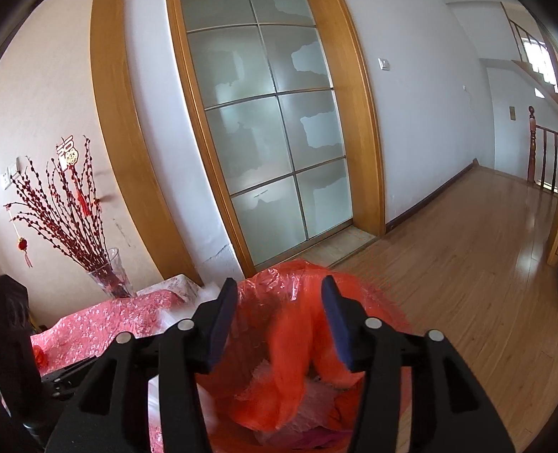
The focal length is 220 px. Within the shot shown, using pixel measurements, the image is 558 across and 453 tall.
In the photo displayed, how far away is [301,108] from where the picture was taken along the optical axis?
3.991 ft

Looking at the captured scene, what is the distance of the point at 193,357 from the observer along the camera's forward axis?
61 millimetres

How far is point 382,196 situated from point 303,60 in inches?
40.87

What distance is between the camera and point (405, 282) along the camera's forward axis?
1.064 meters

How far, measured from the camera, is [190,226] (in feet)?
2.865

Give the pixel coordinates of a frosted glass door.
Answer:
(273, 138)

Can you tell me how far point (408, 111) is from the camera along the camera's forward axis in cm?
124.9

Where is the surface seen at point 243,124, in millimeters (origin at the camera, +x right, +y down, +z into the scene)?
(-195, -562, 1106)

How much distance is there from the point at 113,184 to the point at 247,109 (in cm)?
79.6

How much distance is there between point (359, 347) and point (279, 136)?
4.238 ft

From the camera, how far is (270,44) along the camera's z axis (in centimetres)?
97.7

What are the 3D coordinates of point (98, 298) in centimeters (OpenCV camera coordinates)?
(-87.3, 34.4, 74.7)

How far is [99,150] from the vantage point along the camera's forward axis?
59.5cm

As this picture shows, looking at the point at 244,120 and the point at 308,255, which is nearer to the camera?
the point at 244,120

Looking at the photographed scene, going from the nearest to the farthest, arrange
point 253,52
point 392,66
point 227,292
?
point 227,292 → point 253,52 → point 392,66

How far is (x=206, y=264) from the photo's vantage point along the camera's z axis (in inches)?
37.81

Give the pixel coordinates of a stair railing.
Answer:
(544,156)

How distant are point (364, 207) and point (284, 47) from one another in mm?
1219

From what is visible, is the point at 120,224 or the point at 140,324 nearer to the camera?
the point at 140,324
